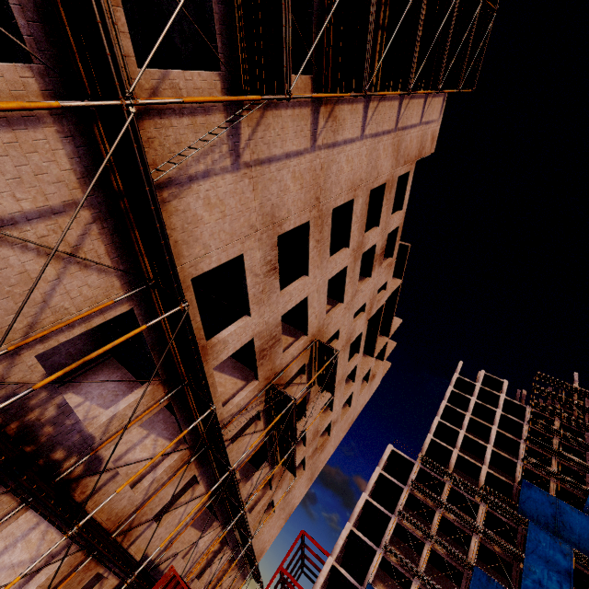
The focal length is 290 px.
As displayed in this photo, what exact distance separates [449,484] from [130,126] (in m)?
48.7

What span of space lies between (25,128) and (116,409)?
7.17 m

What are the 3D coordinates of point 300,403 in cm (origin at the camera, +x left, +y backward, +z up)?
(-45, -2192, -812)

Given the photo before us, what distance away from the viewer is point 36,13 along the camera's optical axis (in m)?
4.75

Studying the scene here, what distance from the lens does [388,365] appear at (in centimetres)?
4147

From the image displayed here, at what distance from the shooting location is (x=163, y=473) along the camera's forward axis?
11.1 metres

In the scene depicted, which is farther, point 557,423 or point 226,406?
point 557,423

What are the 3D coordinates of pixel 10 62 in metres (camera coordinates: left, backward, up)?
(6.43, -6.67, 5.26)

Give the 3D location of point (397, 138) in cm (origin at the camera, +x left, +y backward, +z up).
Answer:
(-597, -1712, 907)

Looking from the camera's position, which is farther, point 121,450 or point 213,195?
point 121,450

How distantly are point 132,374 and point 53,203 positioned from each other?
11502 millimetres

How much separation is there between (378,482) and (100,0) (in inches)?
1986

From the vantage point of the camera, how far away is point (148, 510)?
11.1m

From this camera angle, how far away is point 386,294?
27.0 m

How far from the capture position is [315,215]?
43.2 ft

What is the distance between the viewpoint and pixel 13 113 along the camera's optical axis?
4926mm

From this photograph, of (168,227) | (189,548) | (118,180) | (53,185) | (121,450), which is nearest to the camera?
(53,185)

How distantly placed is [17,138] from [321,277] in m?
12.4

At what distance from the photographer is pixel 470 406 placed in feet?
171

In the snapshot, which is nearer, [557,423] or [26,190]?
[26,190]

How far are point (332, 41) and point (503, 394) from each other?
63.8 m

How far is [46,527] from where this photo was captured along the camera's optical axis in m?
9.91

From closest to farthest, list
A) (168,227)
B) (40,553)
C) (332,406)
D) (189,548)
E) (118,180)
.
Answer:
(118,180) → (168,227) → (40,553) → (189,548) → (332,406)
